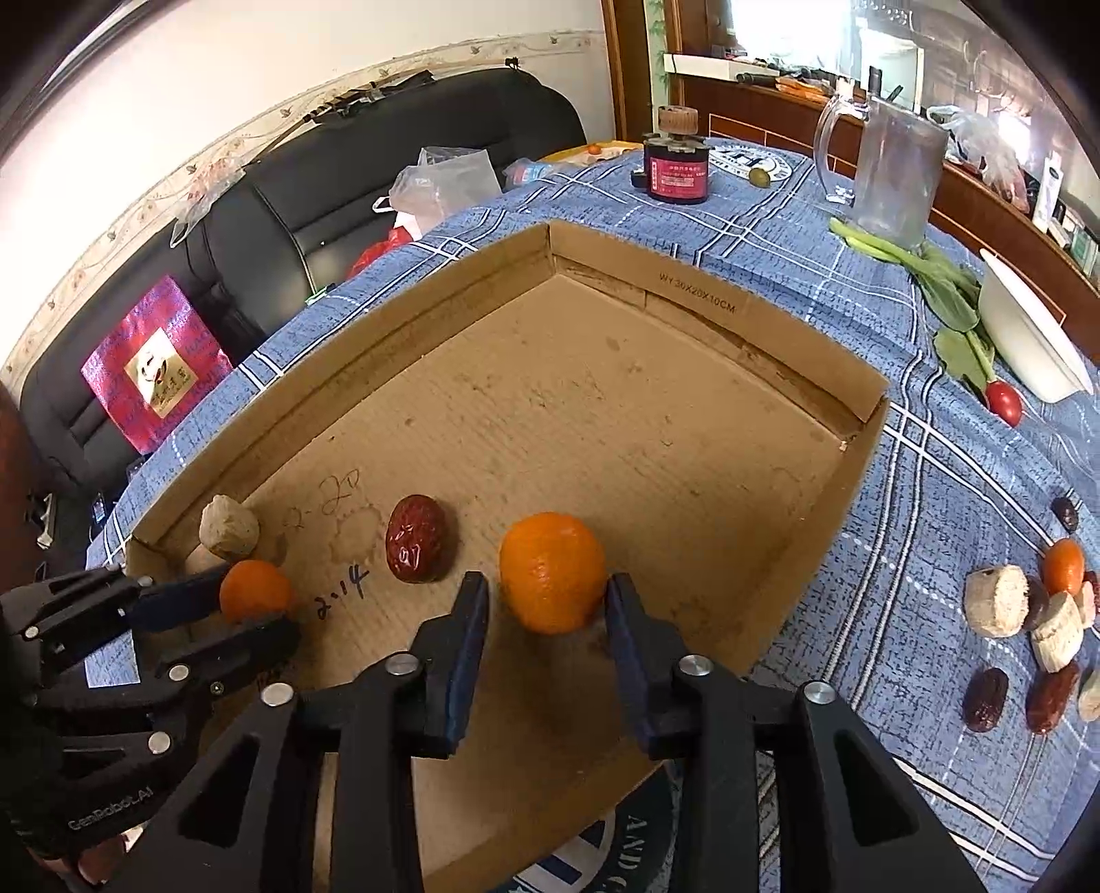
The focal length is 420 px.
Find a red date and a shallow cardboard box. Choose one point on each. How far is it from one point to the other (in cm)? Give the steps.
Red date: pixel (413, 536), depth ≈ 13.5 cm
Shallow cardboard box: pixel (777, 330), depth ≈ 15.4 cm
Difference in the image plane ≈ 16.5 cm
Depth difference = 15.4 - 13.5 = 1.9 cm
Distance = √(difference in the image plane² + depth difference²) = √(16.5² + 1.9²) = 16.6 cm
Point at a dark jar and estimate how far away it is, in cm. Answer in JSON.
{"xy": [677, 163], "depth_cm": 26.6}
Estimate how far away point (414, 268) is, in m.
0.264
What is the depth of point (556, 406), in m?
0.182
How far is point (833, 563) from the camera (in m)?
0.129
